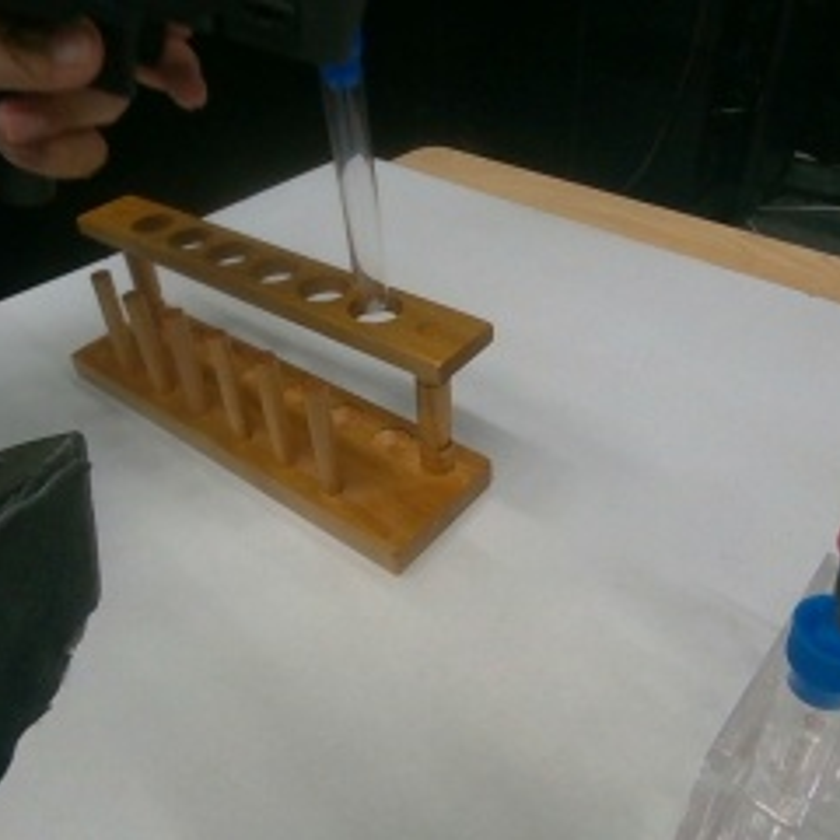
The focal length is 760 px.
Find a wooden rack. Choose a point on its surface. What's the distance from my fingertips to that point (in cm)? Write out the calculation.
Where the fingertips would meet: at (447, 463), depth ≈ 11.2 cm
Wooden rack: at (369, 470), depth ≈ 33.7 cm
Ahead = object depth − fingertip depth = 33.7 − 11.2 = 22.5 cm
Right of the fingertips ≈ -1.7 cm
Down from the fingertips ≈ 1.6 cm
Total distance = √(ahead² + right² + down²) = √(22.5² + (-1.7)² + 1.6²) = 22.6 cm
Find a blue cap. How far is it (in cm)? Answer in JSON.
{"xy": [834, 670], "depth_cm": 14.3}
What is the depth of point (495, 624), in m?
0.29
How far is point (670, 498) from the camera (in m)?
0.33
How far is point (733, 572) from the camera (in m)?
0.30
